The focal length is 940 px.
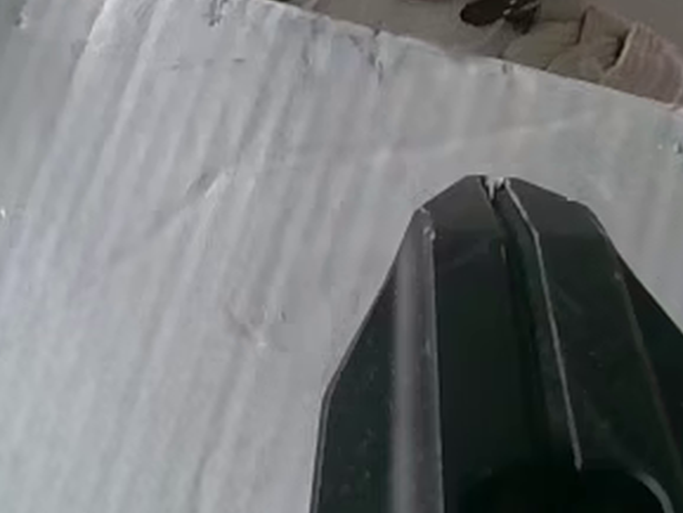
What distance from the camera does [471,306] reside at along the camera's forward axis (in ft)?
0.23

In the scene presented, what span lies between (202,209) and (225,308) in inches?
0.53

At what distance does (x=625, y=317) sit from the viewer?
0.07 metres

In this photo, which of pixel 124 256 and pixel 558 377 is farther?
pixel 124 256

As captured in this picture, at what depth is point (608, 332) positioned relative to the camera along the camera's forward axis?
0.222 feet

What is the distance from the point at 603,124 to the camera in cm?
11.8

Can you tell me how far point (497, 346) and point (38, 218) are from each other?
80 mm

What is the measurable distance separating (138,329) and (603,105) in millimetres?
66

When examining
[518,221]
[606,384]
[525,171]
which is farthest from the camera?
[525,171]

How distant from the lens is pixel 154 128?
12.6 cm

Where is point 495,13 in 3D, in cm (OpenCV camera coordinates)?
(2.9, -4.6, 17.4)

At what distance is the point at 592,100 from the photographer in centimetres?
11.9

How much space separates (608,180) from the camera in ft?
0.38

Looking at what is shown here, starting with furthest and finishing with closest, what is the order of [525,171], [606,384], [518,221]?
[525,171] → [518,221] → [606,384]

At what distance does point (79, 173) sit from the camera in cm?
12.7

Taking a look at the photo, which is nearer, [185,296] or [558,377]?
[558,377]

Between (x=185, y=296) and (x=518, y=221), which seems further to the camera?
(x=185, y=296)

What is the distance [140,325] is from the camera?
122 millimetres

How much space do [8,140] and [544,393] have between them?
0.09 m

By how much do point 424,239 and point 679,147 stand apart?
0.05 m

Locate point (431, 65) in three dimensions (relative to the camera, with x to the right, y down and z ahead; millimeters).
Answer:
(12, -25, 122)

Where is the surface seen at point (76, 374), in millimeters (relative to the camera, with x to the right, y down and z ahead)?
(-33, 15, 123)

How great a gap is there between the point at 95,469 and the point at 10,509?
0.038 ft
